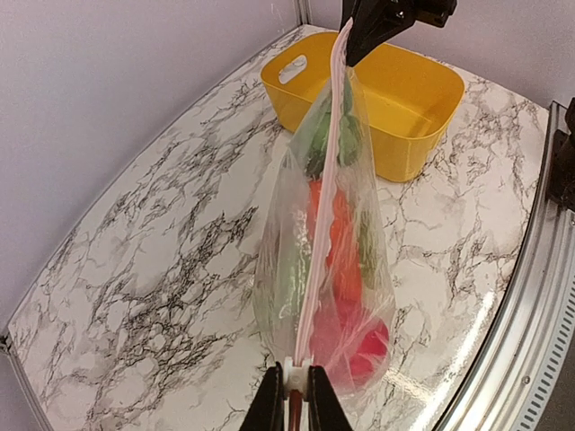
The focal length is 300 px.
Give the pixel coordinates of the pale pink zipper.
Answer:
(322, 211)

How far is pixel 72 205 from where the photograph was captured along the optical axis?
20.62 inches

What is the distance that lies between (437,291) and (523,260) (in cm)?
15.2

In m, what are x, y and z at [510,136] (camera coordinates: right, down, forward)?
(0.420, -0.166, 0.466)

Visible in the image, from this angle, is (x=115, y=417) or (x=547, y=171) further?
(x=547, y=171)

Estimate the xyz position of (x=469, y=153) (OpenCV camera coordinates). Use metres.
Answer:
(0.308, -0.120, 0.460)

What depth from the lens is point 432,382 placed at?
1.013ft

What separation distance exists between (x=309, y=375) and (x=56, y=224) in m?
0.658

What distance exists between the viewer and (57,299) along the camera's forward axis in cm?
45.0

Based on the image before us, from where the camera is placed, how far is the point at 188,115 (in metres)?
0.622

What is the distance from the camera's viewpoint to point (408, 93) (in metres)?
0.502

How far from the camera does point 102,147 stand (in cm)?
53.1

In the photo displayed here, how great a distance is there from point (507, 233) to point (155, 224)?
0.572 m

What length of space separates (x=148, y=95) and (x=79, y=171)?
0.217m

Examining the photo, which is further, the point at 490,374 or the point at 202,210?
the point at 202,210

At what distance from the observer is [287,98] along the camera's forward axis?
1.424 feet

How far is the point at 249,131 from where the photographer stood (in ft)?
1.836

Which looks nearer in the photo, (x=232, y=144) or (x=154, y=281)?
(x=154, y=281)
